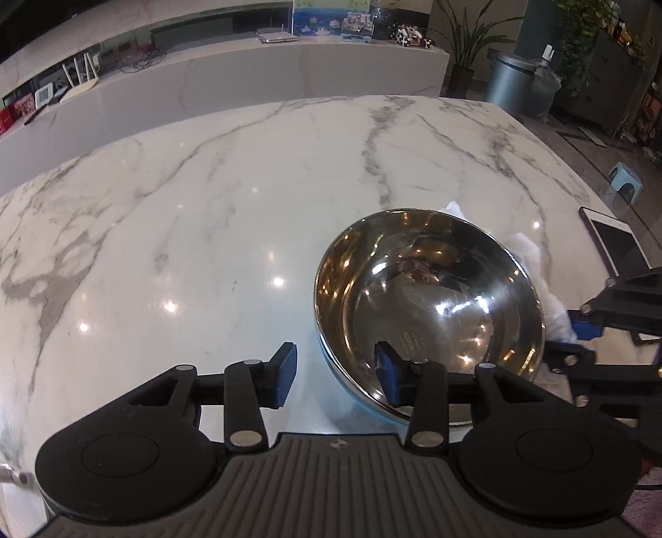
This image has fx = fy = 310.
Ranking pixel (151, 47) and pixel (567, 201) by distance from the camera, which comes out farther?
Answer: The farther one is pixel (151, 47).
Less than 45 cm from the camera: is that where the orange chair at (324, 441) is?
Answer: I can't answer that: there isn't an orange chair in the photo.
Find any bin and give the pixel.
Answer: (513, 79)
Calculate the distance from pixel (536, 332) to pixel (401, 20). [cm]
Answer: 171.6 cm or so.
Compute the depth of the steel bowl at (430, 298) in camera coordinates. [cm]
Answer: Roughly 18.3 cm.
